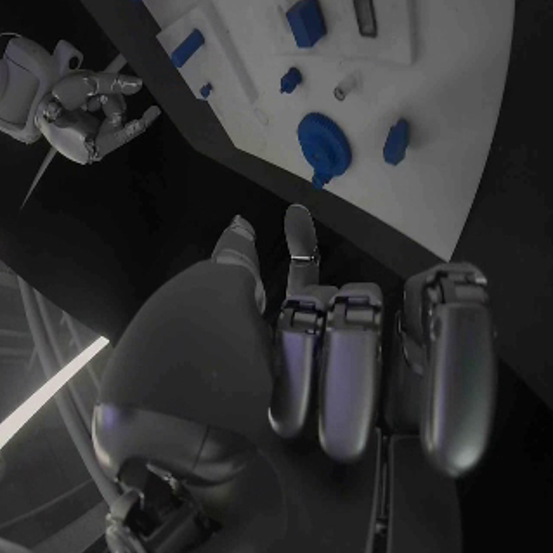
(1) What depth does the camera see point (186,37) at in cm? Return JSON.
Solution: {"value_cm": 20.5}
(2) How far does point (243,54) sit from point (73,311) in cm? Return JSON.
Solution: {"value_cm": 142.4}
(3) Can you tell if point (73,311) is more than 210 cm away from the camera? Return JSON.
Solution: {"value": false}
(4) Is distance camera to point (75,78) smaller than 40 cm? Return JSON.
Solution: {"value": true}
